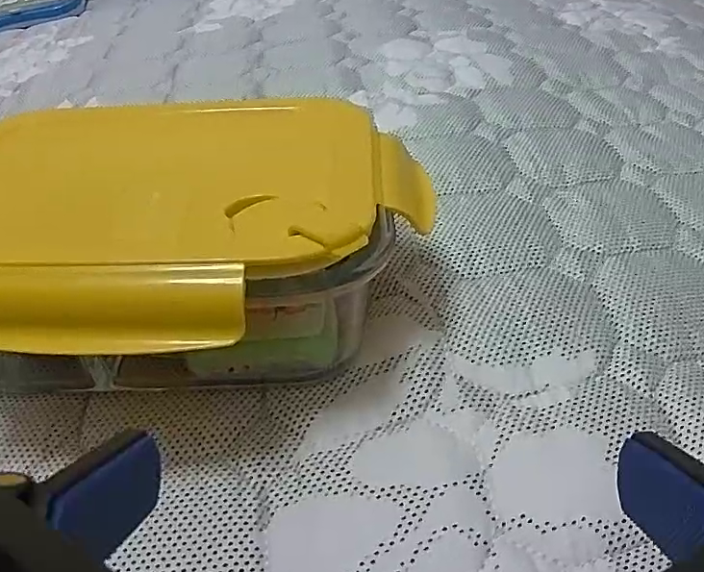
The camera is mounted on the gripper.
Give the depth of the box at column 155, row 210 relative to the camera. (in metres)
about 0.241 metres

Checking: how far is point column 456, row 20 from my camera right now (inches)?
about 24.8 inches

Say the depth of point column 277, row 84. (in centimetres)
about 50.7 centimetres

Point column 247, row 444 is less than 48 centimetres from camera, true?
yep

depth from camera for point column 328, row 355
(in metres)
about 0.257 metres

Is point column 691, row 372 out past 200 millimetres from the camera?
yep

